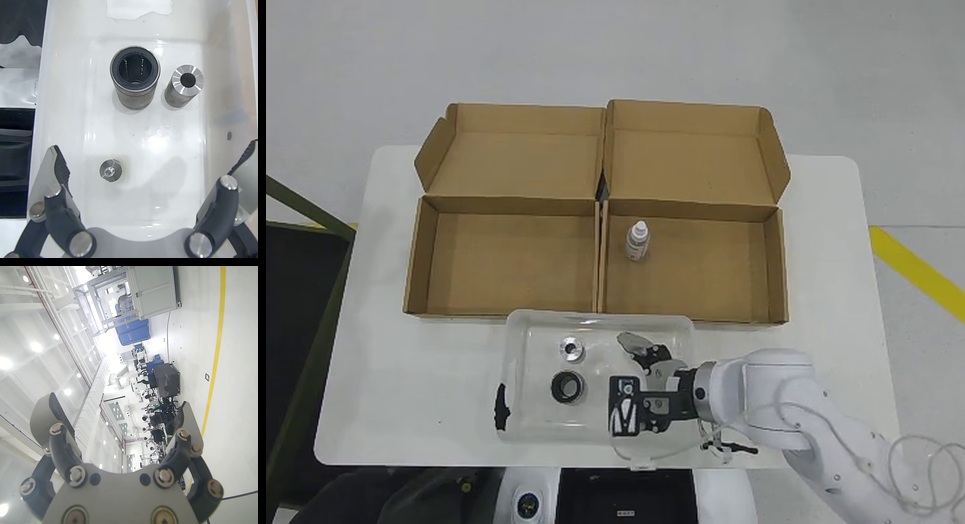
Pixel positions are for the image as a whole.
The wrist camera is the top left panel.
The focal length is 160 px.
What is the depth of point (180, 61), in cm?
23.8
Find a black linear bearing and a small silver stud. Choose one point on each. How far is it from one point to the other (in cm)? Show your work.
Black linear bearing: pixel (135, 77), depth ≈ 21.6 cm
Small silver stud: pixel (111, 170), depth ≈ 16.7 cm
Difference in the image plane ≈ 11.7 cm
Depth difference = 21.6 - 16.7 = 4.9 cm
Distance = √(difference in the image plane² + depth difference²) = √(11.7² + 4.9²) = 12.7 cm
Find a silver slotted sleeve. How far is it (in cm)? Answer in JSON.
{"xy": [184, 86], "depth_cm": 19.2}
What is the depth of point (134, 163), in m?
0.221
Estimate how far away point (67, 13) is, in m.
0.159
